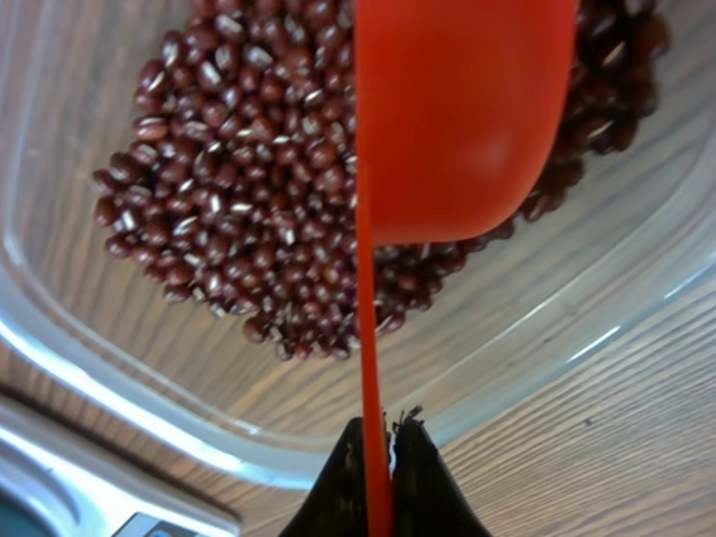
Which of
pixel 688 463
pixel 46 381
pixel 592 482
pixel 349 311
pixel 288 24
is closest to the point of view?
pixel 288 24

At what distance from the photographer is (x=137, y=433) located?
0.285 meters

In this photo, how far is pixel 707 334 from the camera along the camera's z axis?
15.9 centimetres

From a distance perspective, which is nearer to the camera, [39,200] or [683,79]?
[683,79]

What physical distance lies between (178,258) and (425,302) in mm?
72

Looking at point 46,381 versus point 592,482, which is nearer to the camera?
point 592,482

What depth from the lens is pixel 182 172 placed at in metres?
0.132

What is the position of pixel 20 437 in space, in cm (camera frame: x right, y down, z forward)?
(-18.1, 9.1, 27.4)

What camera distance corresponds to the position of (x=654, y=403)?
0.182 m

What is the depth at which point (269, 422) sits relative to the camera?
0.249 meters

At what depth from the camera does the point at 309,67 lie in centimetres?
11.2

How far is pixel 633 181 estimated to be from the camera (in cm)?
13.7

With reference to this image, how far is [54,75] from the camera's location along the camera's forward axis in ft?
0.548

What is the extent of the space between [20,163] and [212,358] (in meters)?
0.109

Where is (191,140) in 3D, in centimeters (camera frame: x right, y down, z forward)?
(-4.3, -3.3, 12.8)

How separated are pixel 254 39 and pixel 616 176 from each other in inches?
4.21

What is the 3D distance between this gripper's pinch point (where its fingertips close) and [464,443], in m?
0.143

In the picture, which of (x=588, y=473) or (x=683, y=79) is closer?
(x=683, y=79)

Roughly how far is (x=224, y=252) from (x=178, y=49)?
0.053m

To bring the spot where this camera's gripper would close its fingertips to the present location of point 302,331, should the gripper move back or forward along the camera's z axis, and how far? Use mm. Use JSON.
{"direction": "forward", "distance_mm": 56}

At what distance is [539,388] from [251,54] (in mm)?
160

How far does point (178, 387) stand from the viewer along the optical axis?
250mm

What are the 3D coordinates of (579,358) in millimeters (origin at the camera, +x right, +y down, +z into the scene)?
(85, 35, 179)

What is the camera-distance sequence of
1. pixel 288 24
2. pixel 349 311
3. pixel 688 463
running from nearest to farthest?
pixel 288 24
pixel 349 311
pixel 688 463

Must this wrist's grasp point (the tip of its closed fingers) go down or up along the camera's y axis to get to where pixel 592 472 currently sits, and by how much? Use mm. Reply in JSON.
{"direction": "down", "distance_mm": 59}

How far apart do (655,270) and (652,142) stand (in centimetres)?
4.5

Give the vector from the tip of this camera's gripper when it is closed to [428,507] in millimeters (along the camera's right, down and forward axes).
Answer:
(1, -4, -35)
